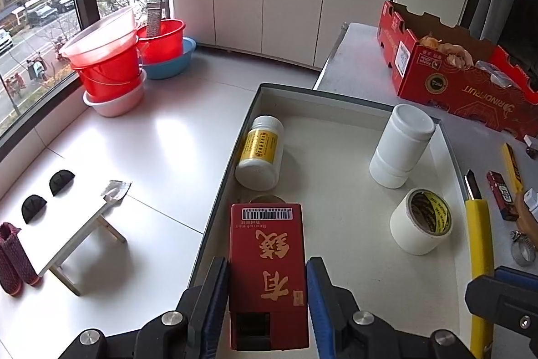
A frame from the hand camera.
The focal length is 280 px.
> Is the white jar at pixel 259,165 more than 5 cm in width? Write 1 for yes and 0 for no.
0
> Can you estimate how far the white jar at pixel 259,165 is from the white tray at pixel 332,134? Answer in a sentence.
The vector from the white tray at pixel 332,134 to the white jar at pixel 259,165 has a length of 11.0 cm.
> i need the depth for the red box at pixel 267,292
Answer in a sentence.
The depth of the red box at pixel 267,292 is 11.2 cm.
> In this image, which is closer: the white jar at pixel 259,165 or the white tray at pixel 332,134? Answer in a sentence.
Between the white tray at pixel 332,134 and the white jar at pixel 259,165, the nearer to the camera turns out to be the white jar.
